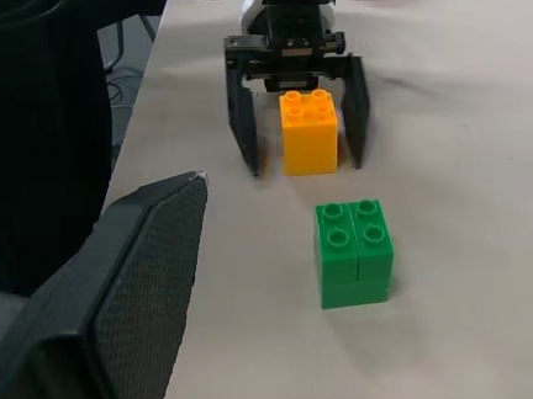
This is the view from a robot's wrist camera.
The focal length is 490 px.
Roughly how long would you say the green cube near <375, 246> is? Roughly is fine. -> 4 centimetres.
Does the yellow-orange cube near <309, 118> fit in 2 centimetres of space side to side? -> No.
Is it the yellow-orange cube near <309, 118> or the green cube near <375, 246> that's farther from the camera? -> The yellow-orange cube.
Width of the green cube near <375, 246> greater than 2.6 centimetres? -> No.
